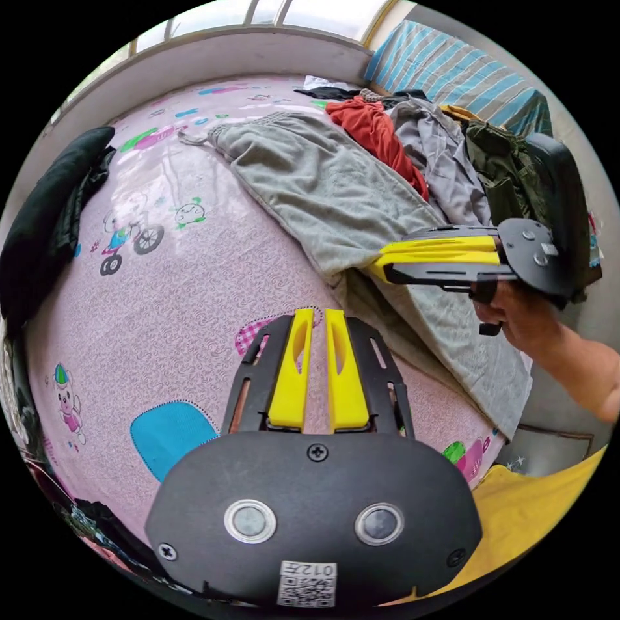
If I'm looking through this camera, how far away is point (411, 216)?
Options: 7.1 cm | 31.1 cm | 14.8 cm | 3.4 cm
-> 31.1 cm
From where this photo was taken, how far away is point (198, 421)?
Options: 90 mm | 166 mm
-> 166 mm
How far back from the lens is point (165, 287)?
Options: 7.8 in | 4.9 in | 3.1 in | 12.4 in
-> 7.8 in
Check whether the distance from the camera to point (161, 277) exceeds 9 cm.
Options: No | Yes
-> Yes
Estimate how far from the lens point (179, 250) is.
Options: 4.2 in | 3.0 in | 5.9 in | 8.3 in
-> 8.3 in
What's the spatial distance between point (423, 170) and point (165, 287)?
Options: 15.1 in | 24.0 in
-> 24.0 in
